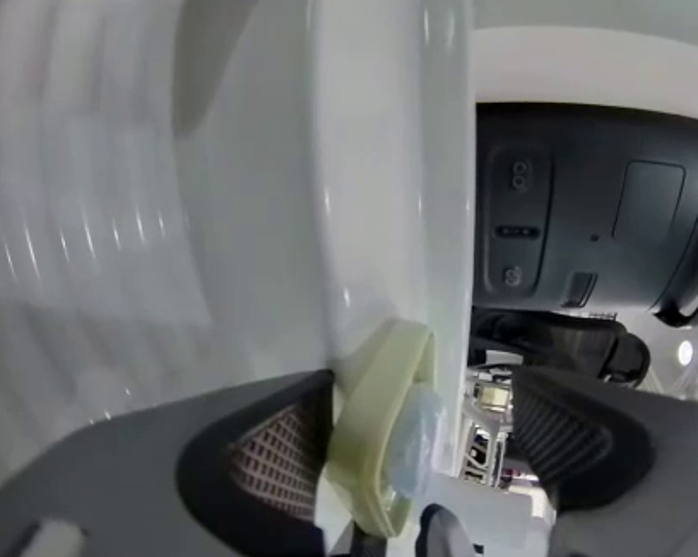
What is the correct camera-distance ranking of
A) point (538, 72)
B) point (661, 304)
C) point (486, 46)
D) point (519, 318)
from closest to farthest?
point (486, 46)
point (538, 72)
point (661, 304)
point (519, 318)

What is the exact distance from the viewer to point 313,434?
0.076 metres

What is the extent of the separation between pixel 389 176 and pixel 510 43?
0.160 metres

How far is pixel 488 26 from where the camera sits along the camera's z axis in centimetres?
10.6

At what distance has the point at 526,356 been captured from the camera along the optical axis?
88.4 centimetres

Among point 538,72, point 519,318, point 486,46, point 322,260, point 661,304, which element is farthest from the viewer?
point 519,318

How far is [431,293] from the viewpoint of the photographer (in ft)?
0.534

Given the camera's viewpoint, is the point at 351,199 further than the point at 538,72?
No

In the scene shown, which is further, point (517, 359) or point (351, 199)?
point (517, 359)

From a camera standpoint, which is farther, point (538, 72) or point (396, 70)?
point (538, 72)

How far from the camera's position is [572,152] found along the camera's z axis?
28.7 cm

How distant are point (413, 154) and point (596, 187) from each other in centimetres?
42.7

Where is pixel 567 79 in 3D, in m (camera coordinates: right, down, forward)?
(0.213, -0.209, 0.154)

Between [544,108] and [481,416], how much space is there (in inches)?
41.80

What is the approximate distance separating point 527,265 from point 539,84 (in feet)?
1.229

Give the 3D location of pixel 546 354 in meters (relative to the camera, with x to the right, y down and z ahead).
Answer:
(0.773, 0.338, 0.825)

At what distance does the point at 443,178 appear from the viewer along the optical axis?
0.132 meters

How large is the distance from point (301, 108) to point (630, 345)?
3.864 feet

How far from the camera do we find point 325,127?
0.076 metres

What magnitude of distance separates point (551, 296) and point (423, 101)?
1.856 feet

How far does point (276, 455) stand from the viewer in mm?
59

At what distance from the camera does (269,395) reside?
0.210 ft

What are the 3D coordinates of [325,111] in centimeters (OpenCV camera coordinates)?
(-1.0, -5.3, 7.5)
